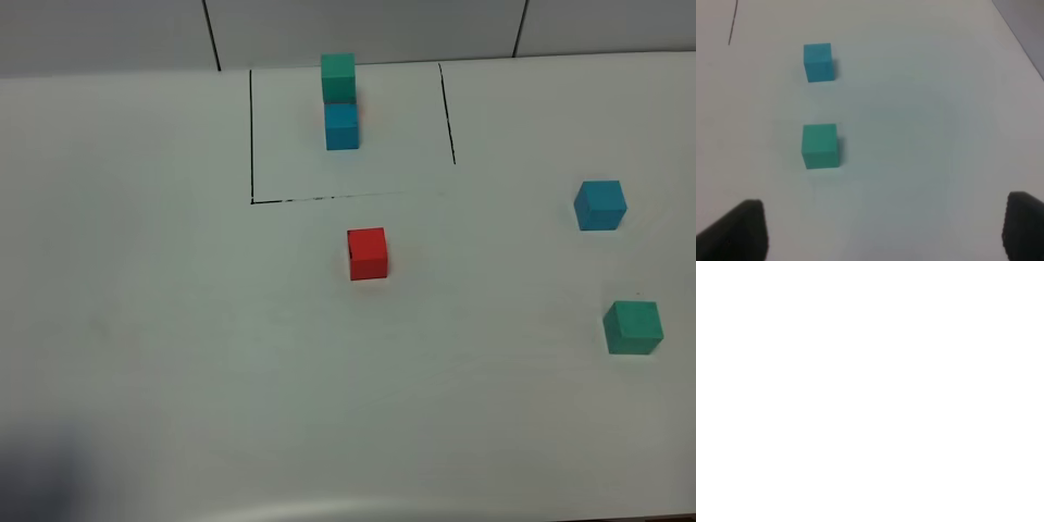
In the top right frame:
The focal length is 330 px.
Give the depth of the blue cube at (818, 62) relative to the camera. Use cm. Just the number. 47.3
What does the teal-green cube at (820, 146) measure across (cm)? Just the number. 4.2
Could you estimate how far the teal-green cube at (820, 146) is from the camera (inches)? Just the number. 15.1
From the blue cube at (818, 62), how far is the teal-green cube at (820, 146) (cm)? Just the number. 14.7
